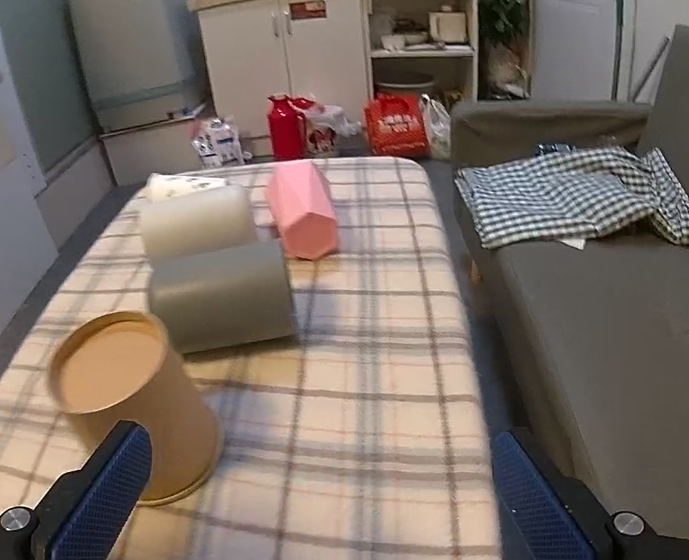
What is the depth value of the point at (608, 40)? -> Approx. 1161 millimeters
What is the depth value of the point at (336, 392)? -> Approx. 291 millimeters
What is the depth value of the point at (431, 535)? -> Approx. 206 millimeters
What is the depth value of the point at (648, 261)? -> Approx. 703 millimeters
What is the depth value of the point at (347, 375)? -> Approx. 302 millimeters
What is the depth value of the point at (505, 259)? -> Approx. 757 millimeters
